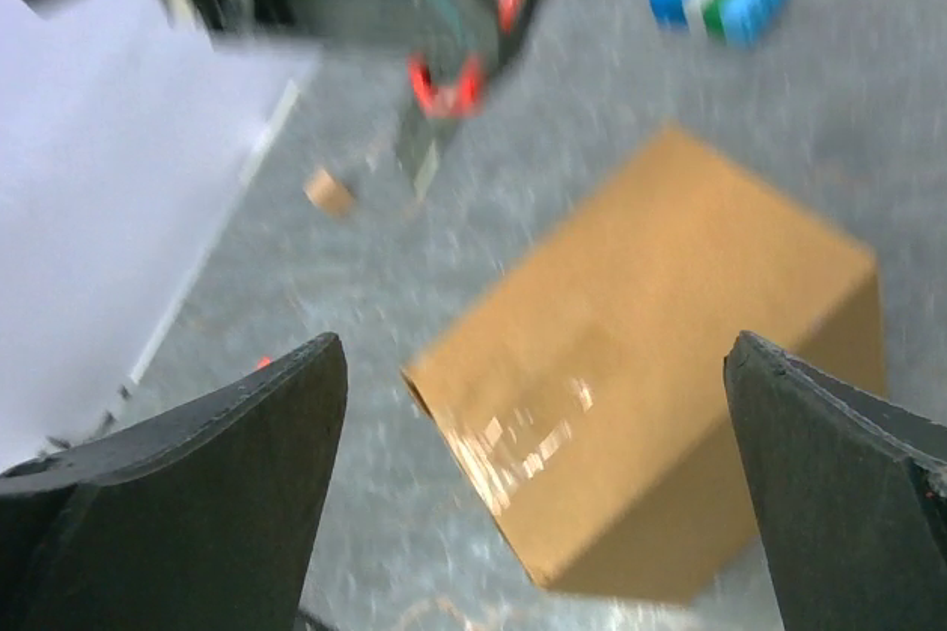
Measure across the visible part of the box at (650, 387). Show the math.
Actual size ≈ 15.9 cm
Endpoints: (499, 528), (826, 225)
Size in pixels = √((826 - 499)² + (528 - 225)²) = 446 px
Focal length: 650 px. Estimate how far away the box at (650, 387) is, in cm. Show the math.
Depth = focal length × actual size / size in pixels = 650 × 15.9 / 446 = 23.2 cm
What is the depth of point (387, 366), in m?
0.544
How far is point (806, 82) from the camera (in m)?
0.491
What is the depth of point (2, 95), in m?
0.621
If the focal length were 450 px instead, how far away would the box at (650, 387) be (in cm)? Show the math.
Depth = focal length × actual size / size in pixels = 450 × 15.9 / 446 = 16.0 cm
